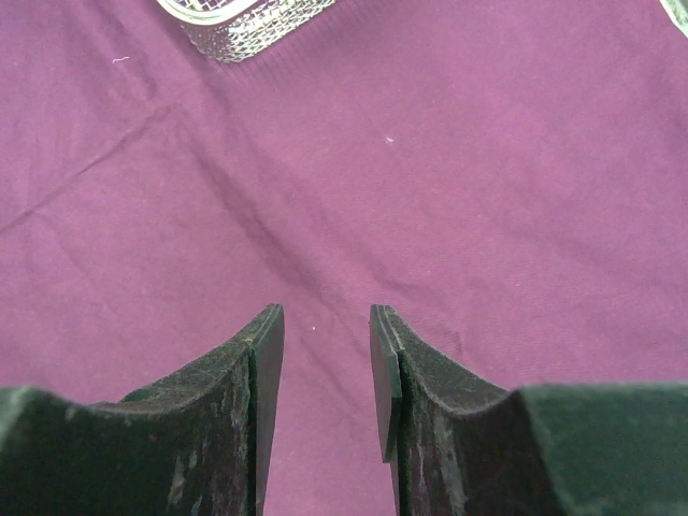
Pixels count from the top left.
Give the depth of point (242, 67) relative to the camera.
Around 26.6cm
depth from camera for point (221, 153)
Around 26.6cm
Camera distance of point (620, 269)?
Around 28.4cm
